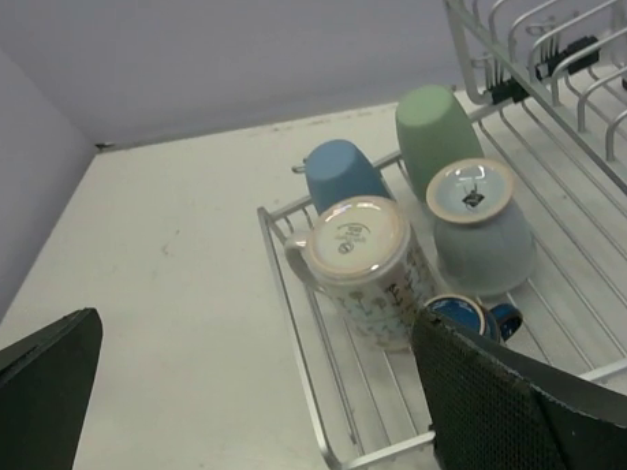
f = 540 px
### If you stood in front of the camera looking at it, would the dark blue mug at [463, 306] be on your right? Answer in JSON.
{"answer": "no"}

### To bring the dark blue mug at [463, 306] toward the light blue cup at [339, 172], should the gripper drag it leftward in the image? Answer in JSON.
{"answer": "yes"}

